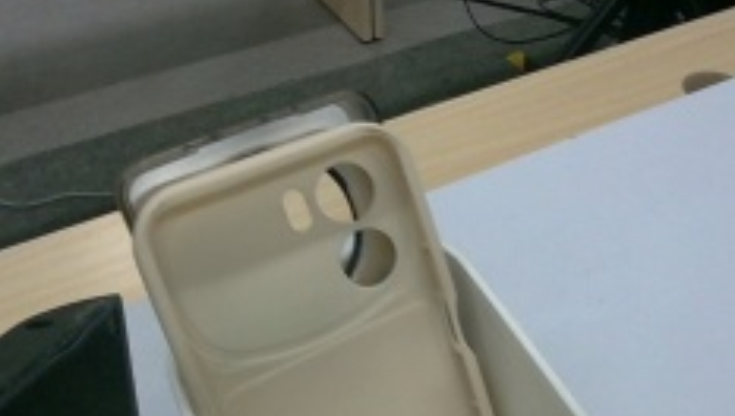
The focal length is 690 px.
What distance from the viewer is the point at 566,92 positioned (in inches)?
19.57

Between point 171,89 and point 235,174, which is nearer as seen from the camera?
point 235,174

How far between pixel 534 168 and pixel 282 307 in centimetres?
24.1

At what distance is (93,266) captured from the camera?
389 millimetres

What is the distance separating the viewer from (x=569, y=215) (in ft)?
1.217

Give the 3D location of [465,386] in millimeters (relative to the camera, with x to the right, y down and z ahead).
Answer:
(32, 58, 219)

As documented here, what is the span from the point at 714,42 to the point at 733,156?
18.0cm

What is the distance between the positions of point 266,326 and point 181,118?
1.520 meters

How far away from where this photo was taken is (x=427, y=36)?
186.5 centimetres

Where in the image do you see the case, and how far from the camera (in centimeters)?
(326, 398), 20.5 centimeters

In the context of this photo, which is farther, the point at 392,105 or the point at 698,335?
the point at 392,105

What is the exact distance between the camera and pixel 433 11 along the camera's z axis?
1959 millimetres

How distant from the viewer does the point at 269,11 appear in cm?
200.4

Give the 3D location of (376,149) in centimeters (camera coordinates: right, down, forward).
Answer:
(0.3, -1.7, 20.2)

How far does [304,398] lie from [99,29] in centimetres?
198.5

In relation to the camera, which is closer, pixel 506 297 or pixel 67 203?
pixel 506 297

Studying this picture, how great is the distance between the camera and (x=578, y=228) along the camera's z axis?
362 mm

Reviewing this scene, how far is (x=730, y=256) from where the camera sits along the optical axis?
0.343 metres
